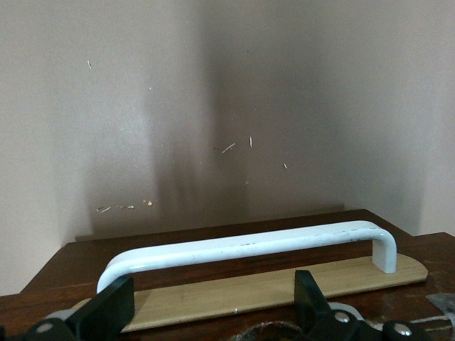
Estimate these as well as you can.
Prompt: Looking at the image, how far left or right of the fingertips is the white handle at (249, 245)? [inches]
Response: right: 0.8 in

